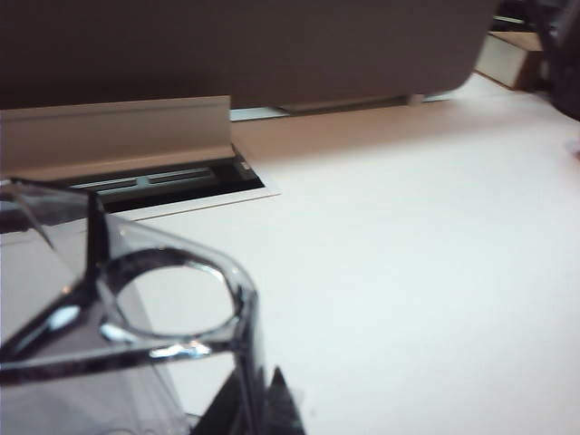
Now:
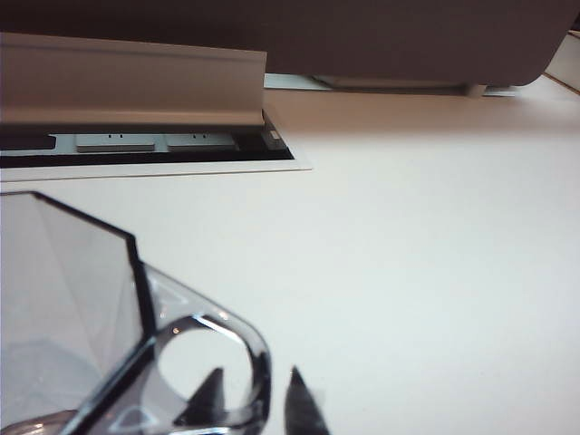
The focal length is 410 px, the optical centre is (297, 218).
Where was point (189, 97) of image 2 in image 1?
[167, 141]
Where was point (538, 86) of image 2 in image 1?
[470, 86]
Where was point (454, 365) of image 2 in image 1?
[405, 340]
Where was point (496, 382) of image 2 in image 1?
[437, 349]
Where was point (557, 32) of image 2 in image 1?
[479, 41]
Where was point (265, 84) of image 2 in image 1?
[232, 118]
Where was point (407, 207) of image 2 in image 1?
[362, 217]
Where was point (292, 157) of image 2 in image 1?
[262, 184]
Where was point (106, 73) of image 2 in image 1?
[93, 132]
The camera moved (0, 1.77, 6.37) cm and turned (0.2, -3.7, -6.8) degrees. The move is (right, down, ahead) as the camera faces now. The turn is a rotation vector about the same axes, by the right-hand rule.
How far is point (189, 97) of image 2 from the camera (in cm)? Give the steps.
Match in image 1: (167, 141)
Lens distortion: small
Corrected for the turn = (167, 141) rotated by (-0.2, 3.7, 6.8) degrees = (205, 131)
Disparity in y = 131 - 97 = 34 px
Pixels from centre = 131 - 218 = -87 px
Depth = (focal length * move down - pixels from centre * move ahead) / disparity = (410 * 1.77 - (-87) * 6.37) / 34 = (725.7 - (-554.19)) / 34 = 1279.89 / 34 = 37.6 cm
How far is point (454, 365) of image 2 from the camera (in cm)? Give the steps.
Match in image 1: (405, 340)
Lens distortion: small
Corrected for the turn = (405, 340) rotated by (-0.2, 3.7, 6.8) degrees = (418, 358)
Disparity in x = 418 - 454 = -36 px
Pixels from centre = 418 - 297 = 121 px
Depth = (focal length * move right - pixels from centre * move ahead) / disparity = (410 * 0 - 121 * 6.37) / (-36) = (0 - 770.77) / (-36) = -770.77 / (-36) = 21.4 cm
